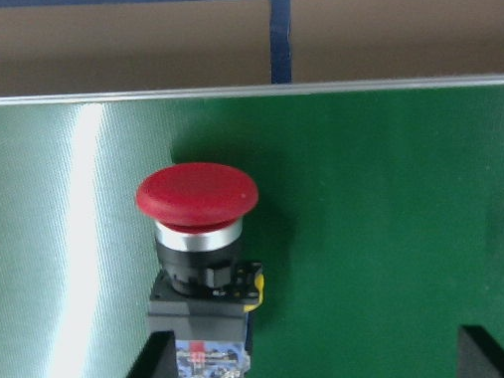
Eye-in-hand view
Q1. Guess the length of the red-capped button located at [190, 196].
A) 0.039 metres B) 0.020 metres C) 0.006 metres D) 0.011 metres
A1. A) 0.039 metres

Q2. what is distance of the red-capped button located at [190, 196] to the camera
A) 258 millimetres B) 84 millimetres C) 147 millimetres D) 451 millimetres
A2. C) 147 millimetres

